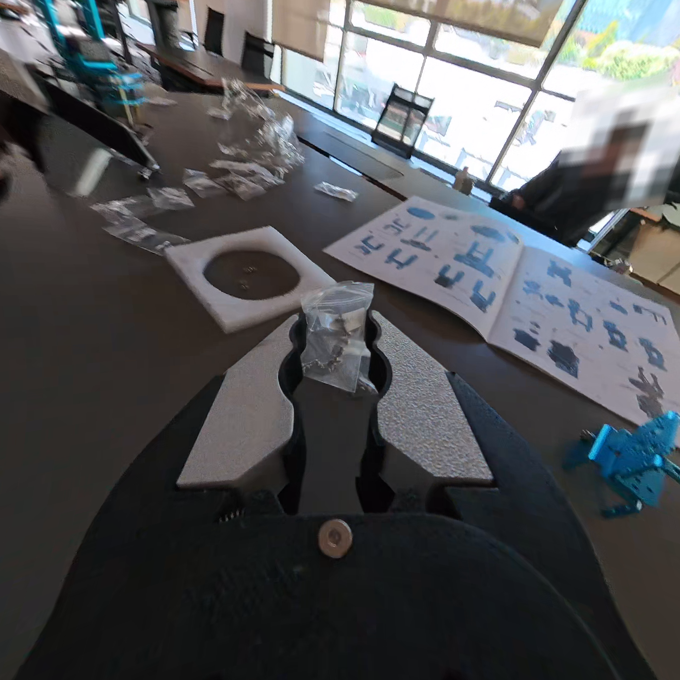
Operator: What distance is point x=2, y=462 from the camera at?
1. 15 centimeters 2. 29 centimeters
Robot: 1
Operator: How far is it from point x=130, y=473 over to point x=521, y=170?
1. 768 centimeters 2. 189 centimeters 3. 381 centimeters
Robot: 3
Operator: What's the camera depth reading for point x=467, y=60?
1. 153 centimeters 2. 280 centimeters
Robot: 2
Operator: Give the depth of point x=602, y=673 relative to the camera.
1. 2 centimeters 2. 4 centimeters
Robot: 2
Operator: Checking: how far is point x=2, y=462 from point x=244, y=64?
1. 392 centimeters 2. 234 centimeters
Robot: 1
